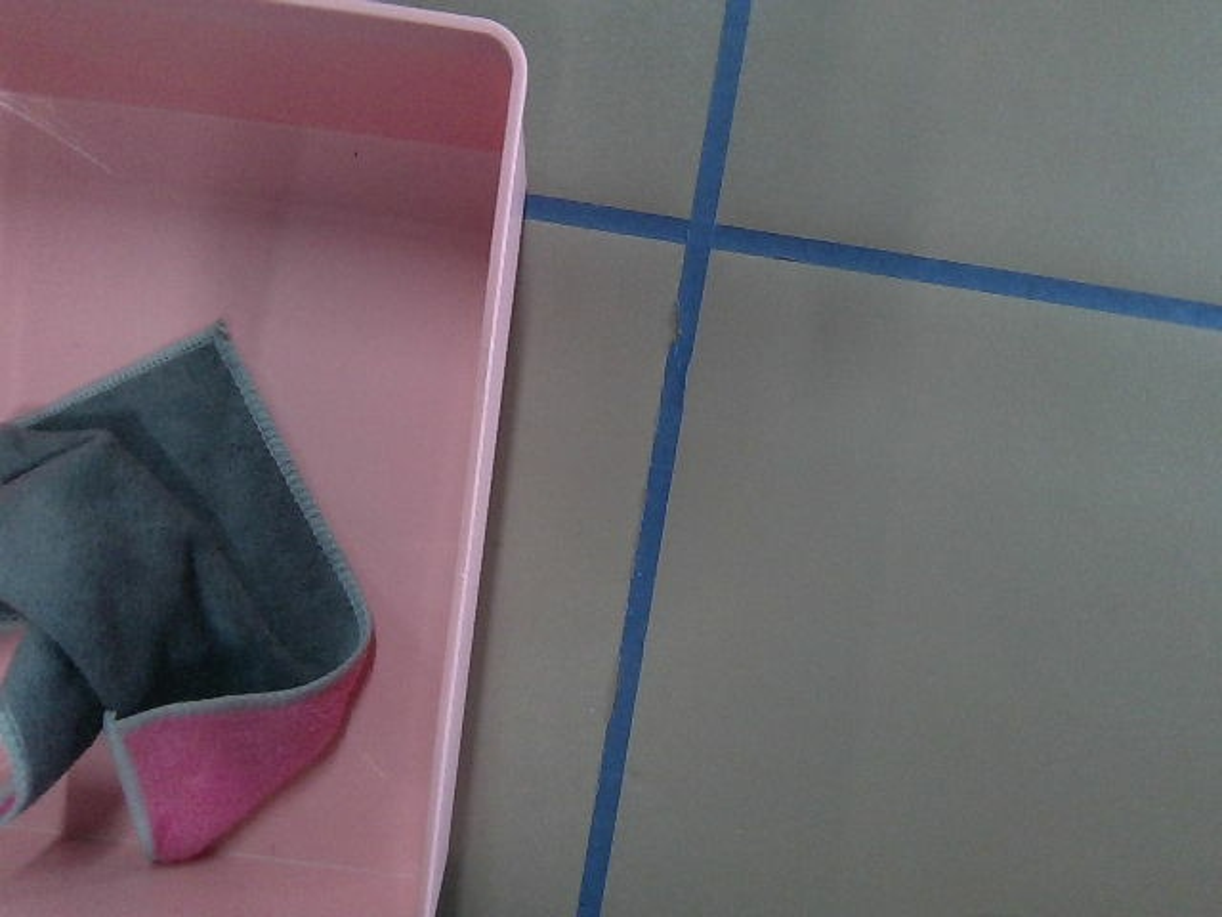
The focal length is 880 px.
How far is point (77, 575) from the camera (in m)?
0.31
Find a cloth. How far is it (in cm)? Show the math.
Pixel: (172, 612)
Edges: (187, 339), (187, 858)
Span in the image = 858 - 339 = 519 px
Real span ≈ 21.1 cm
Depth = focal length × real span / span in the image = 880 × 21.1 / 519 = 35.8 cm
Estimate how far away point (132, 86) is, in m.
0.34
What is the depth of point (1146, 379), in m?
0.36
